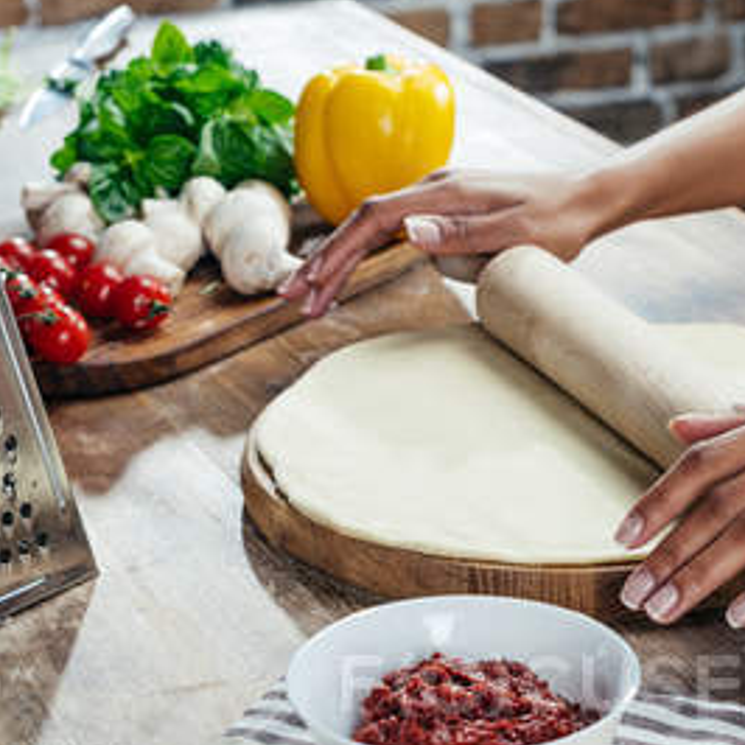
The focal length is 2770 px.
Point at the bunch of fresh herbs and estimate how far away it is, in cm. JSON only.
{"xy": [177, 127], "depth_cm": 161.6}
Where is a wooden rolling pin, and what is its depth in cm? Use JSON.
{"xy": [595, 348], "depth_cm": 130.0}
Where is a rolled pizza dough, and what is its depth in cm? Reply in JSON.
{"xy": [497, 441], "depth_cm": 129.4}
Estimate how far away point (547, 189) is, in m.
1.48
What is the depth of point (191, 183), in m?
1.55
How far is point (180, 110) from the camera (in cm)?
160.3
